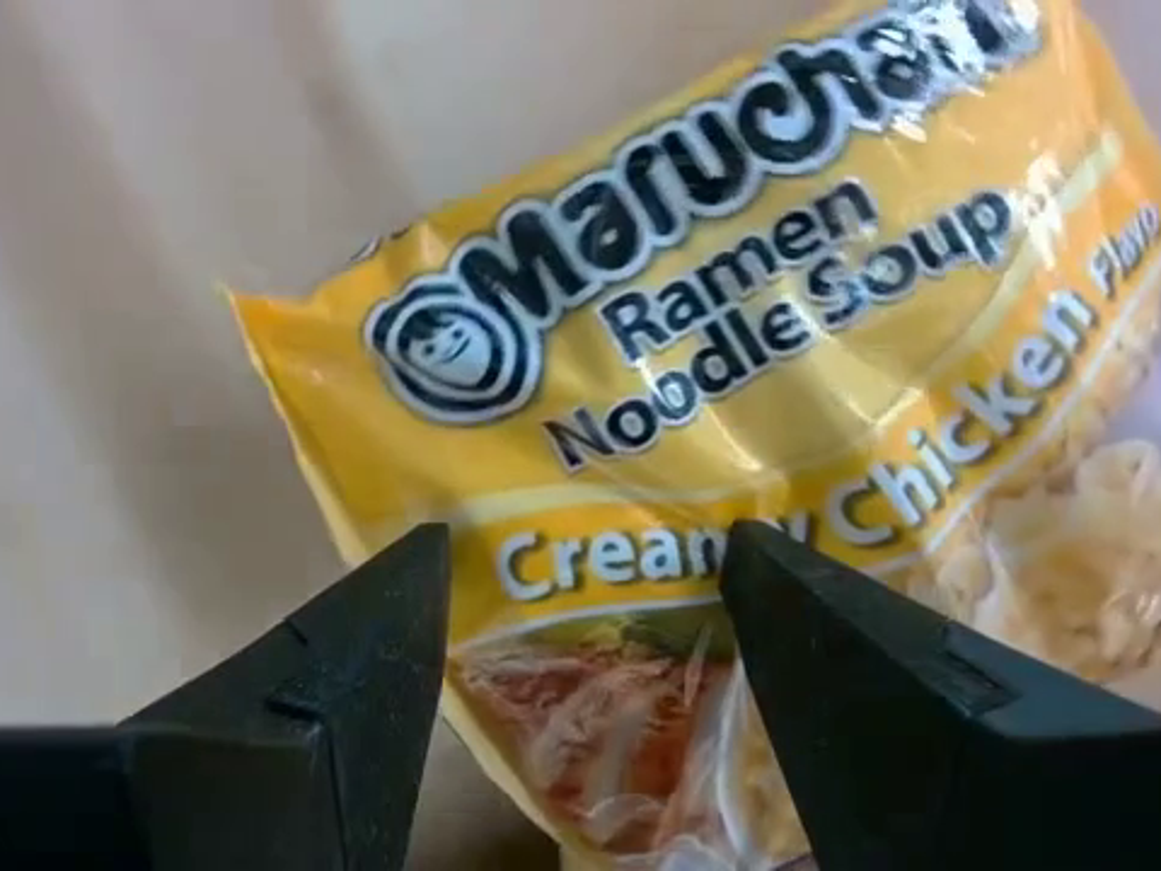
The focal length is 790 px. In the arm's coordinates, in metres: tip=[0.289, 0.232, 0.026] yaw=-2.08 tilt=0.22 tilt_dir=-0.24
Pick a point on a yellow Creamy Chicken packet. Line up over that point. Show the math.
Yellow Creamy Chicken packet: pixel (782, 460)
Going straight down, the gripper lands at: (612, 569)
Offset right in the image: about 0.023 m
Offset up in the image: about 0.015 m
Image right, in the arm's axes = (cos(yaw), sin(yaw)) = (cos(-2.08), sin(-2.08)) = (-0.487, -0.873)
Image up, in the arm's axes = (-sin(yaw), cos(yaw)) = (0.873, -0.487)
Move = offset right * image right + offset up * image up = 0.023 * (-0.487, -0.873) + 0.015 * (0.873, -0.487) = (0.002, -0.027) m
New position = tip + move = (0.289, 0.232) + (0.002, -0.027) = (0.291, 0.205) m
Distance to move = sqrt(0.002^2 + (-0.027)^2) = 0.027 m
Lined up already (within 0.02 m)? 0.027 >= 0.02, so no
